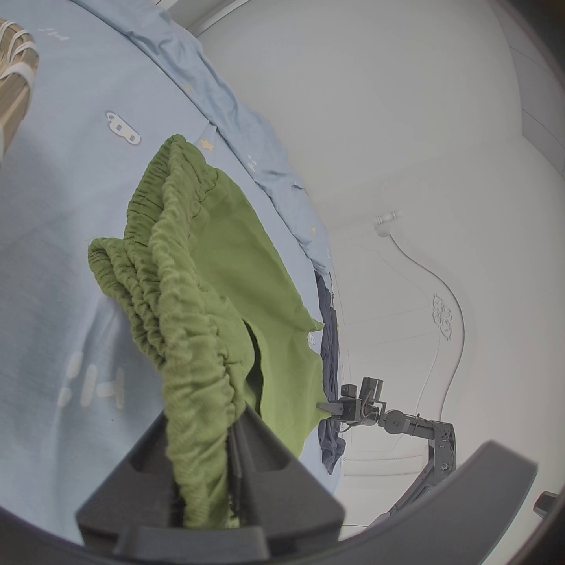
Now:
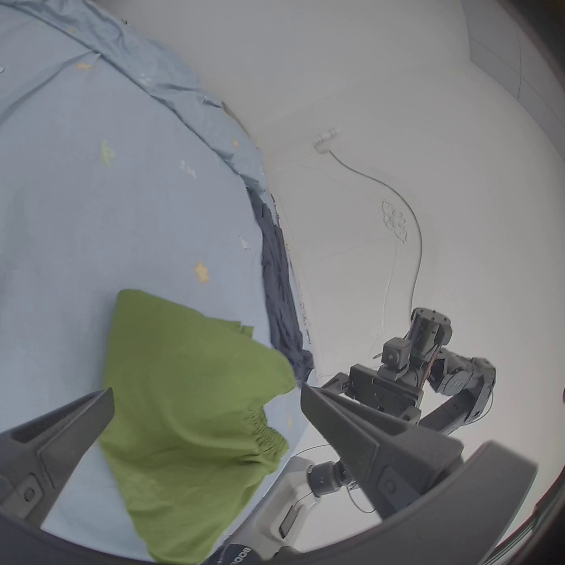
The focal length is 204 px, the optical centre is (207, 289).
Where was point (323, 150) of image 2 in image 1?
[383, 233]
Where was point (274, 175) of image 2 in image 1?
[333, 250]
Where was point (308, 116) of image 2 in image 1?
[371, 193]
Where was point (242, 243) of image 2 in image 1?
[311, 339]
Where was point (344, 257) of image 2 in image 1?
[390, 348]
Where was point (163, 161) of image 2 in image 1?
hidden
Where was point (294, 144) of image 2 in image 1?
[356, 221]
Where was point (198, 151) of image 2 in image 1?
[286, 243]
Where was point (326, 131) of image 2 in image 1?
[387, 213]
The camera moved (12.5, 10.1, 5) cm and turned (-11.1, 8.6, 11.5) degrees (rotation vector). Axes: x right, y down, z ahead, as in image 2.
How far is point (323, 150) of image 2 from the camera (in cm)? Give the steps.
Match in image 1: (383, 233)
Lens distortion: too large to triangulate
Depth ≈ 97.7 cm
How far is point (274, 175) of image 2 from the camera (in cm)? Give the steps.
Match in image 1: (333, 250)
Lens distortion: too large to triangulate
Depth ≈ 115.6 cm
